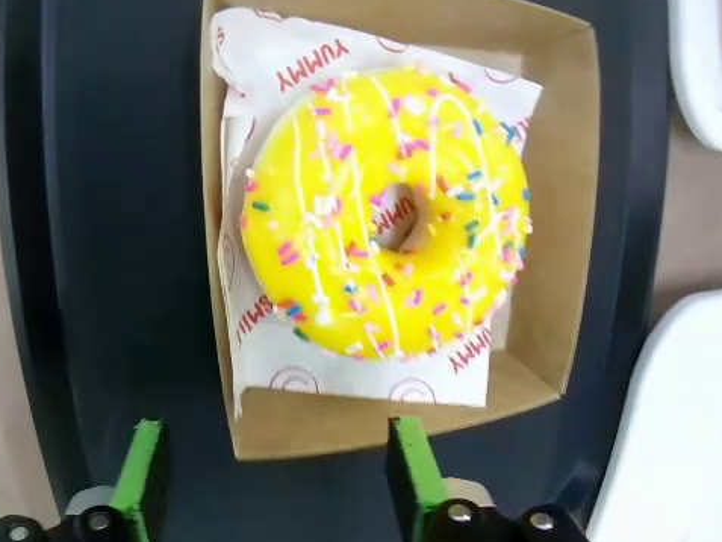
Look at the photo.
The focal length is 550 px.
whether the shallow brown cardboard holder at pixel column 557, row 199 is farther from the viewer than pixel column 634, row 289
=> No.
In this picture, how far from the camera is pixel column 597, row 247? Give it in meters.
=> The camera is 0.237 meters from pixel column 597, row 247.
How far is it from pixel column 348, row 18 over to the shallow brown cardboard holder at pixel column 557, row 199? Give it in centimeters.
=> Around 10.1 centimeters.
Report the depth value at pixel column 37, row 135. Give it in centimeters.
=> Approximately 14.8 centimeters.
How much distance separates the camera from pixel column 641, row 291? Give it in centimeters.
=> The camera is 24.1 centimeters from pixel column 641, row 291.
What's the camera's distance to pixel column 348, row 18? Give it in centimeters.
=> That's 15.5 centimeters.
